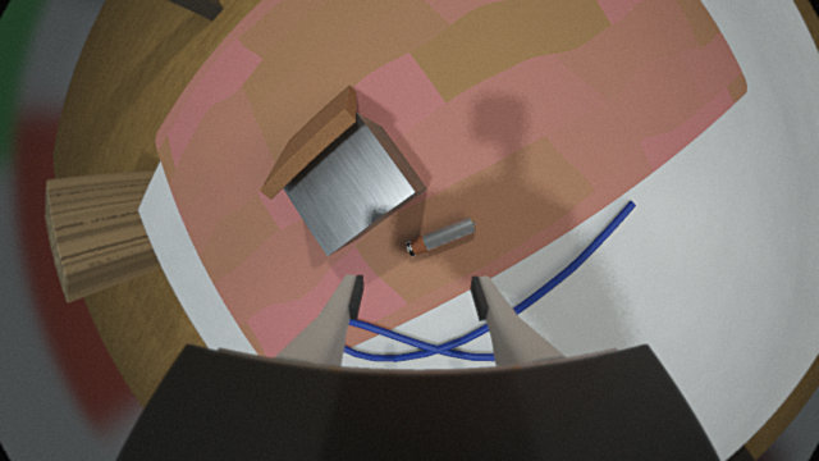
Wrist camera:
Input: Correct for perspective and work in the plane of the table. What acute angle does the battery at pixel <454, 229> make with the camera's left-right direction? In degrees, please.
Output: 24°.
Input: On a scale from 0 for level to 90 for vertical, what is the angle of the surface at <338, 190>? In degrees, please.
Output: 0°.
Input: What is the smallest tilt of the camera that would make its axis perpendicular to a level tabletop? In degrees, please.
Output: 15°.
